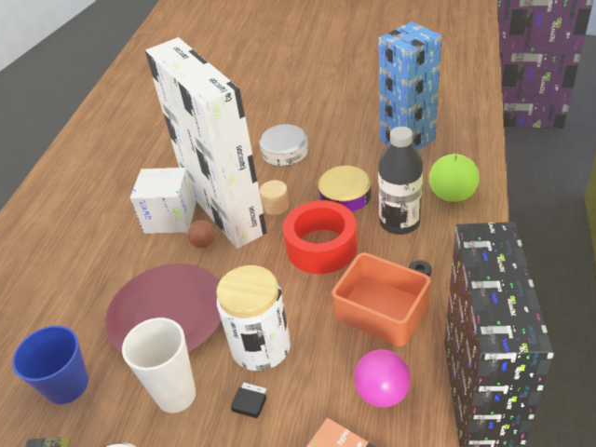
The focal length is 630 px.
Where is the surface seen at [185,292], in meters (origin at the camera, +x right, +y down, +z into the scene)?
(-0.164, 0.101, 0.922)

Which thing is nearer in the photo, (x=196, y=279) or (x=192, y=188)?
(x=196, y=279)

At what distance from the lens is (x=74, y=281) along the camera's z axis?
966 mm

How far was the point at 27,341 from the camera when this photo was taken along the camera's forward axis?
79.9 cm

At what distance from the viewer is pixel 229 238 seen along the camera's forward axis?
0.993 meters

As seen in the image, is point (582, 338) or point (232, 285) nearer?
point (232, 285)

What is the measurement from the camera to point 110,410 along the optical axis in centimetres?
79.9

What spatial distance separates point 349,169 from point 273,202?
0.452ft

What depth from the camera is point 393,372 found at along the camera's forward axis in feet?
2.385

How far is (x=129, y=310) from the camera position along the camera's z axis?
2.963ft

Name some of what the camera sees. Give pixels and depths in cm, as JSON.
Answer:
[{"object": "cylinder", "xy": [274, 197], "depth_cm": 100.2}, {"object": "bottle", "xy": [400, 183], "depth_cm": 89.7}, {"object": "cup", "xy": [48, 359], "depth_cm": 83.0}, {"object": "ball", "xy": [382, 378], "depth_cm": 72.3}]

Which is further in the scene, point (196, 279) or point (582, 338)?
point (582, 338)

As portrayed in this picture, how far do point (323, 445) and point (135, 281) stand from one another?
381 mm

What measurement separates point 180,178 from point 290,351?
337 millimetres

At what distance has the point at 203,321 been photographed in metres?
0.875

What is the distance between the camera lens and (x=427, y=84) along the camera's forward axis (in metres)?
1.028

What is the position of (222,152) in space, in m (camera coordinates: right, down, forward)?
(-0.103, -0.097, 0.857)

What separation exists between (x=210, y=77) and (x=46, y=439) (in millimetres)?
503
